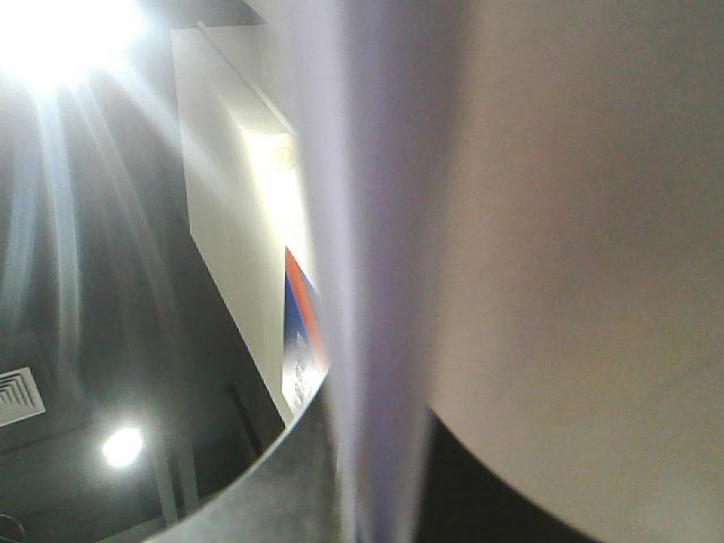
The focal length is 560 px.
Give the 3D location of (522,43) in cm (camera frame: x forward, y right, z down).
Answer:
(25.3, 7.1, -9.5)

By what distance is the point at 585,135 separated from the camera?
253mm

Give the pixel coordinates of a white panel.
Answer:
(238, 227)

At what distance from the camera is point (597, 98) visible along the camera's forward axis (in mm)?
242

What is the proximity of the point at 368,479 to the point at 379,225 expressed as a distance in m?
0.094

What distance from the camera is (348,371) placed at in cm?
10.6

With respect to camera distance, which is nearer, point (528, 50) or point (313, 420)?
point (313, 420)

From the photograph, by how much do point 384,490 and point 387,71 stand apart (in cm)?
14.7

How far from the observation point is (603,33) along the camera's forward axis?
0.228 m

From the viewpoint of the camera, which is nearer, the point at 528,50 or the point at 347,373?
the point at 347,373

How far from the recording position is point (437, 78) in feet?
0.810

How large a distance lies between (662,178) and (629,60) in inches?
1.95

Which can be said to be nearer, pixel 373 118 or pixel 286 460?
pixel 286 460

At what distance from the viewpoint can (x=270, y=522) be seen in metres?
0.061

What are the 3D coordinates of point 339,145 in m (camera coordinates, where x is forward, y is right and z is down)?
(0.214, -0.009, -0.042)

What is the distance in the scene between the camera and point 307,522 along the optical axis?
0.061 m

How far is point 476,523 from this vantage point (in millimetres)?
62

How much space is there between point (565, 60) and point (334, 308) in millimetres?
158
